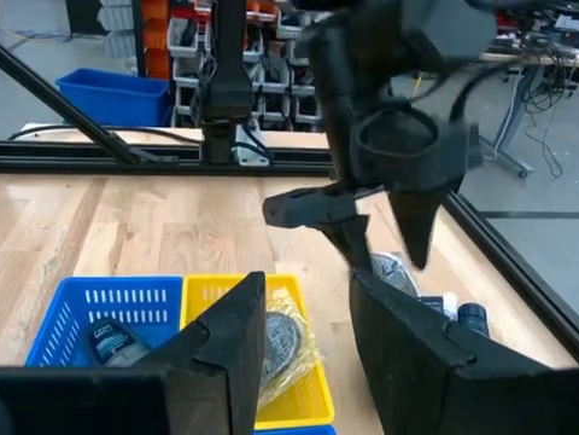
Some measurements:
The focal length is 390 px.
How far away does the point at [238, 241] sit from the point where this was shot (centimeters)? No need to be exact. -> Roughly 51 cm from the viewpoint.
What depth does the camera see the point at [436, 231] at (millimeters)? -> The point at [436, 231] sits about 595 mm away.
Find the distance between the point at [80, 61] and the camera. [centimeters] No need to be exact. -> 341 cm from the camera.
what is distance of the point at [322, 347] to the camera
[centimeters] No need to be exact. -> Close to 40 cm.
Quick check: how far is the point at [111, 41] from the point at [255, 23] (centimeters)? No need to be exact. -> approx 106 cm
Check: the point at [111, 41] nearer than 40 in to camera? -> nope
